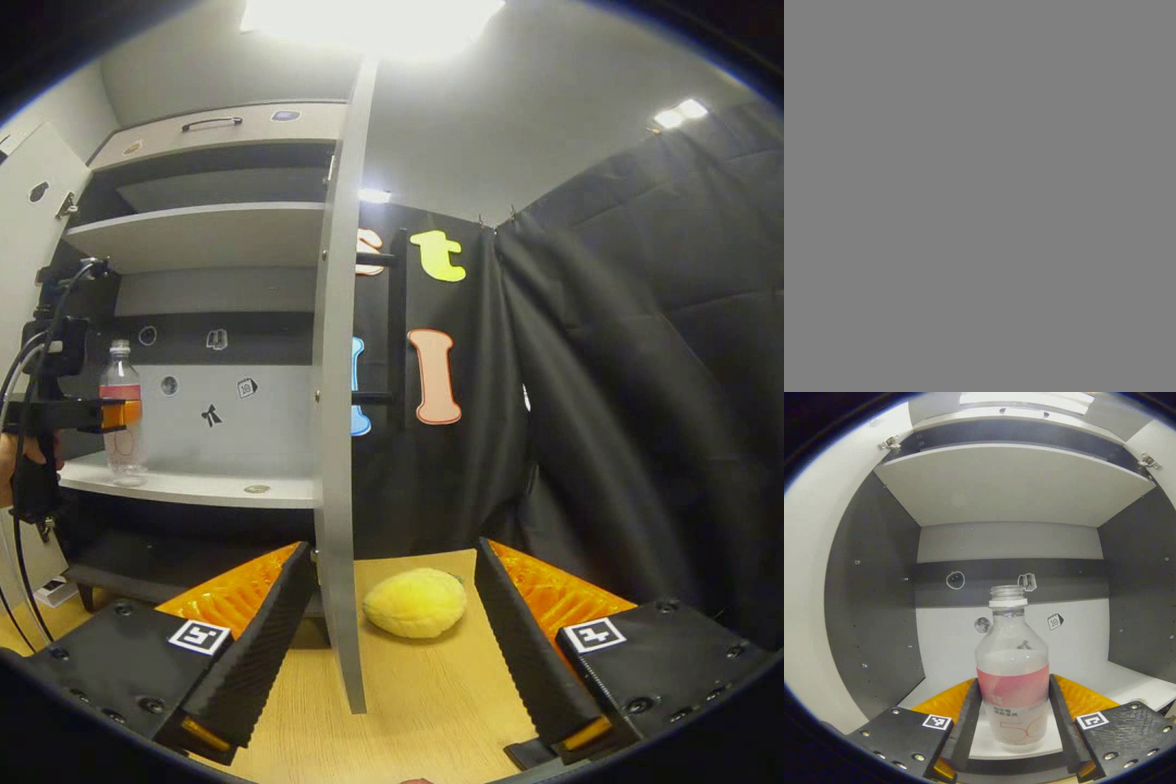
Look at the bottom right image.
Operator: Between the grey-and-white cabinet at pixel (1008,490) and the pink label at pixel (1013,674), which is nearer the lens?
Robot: That's the pink label.
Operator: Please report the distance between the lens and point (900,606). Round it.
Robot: Maybe 34 centimetres.
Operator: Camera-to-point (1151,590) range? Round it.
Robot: Point (1151,590) sits about 22 centimetres away.
